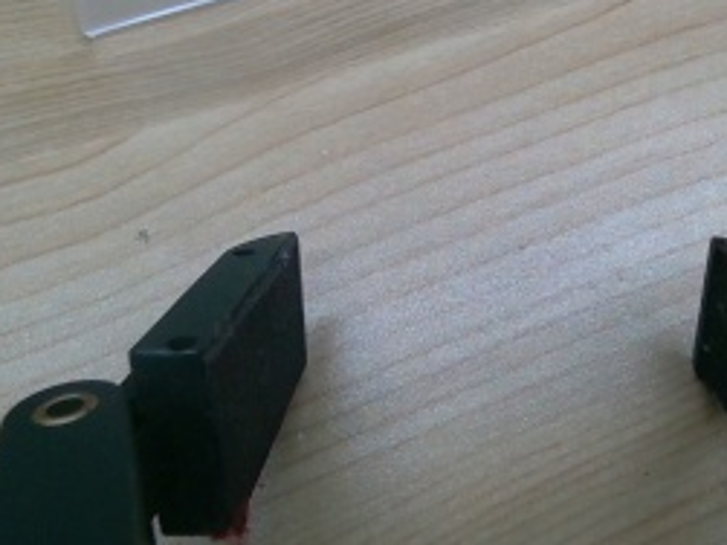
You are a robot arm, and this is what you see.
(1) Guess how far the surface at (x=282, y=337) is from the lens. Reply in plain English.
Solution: From the lens, the surface at (x=282, y=337) is about 83 mm away.
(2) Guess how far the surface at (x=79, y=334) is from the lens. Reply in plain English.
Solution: From the lens, the surface at (x=79, y=334) is about 115 mm away.
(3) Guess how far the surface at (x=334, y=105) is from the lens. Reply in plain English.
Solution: From the lens, the surface at (x=334, y=105) is about 133 mm away.
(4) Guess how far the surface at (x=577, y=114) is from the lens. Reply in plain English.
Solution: From the lens, the surface at (x=577, y=114) is about 125 mm away.
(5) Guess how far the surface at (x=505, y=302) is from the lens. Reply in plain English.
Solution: From the lens, the surface at (x=505, y=302) is about 108 mm away.
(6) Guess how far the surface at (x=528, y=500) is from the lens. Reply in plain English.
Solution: From the lens, the surface at (x=528, y=500) is about 94 mm away.
